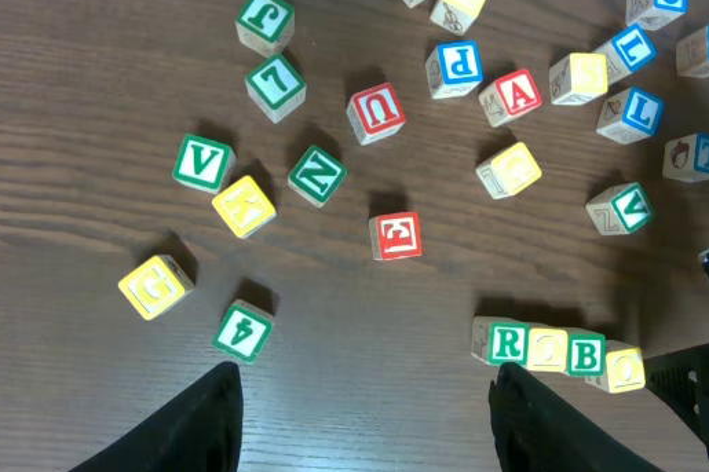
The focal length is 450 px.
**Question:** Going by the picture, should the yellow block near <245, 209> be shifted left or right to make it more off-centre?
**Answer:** Left.

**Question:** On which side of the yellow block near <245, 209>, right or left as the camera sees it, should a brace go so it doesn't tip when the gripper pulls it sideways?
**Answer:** Right.

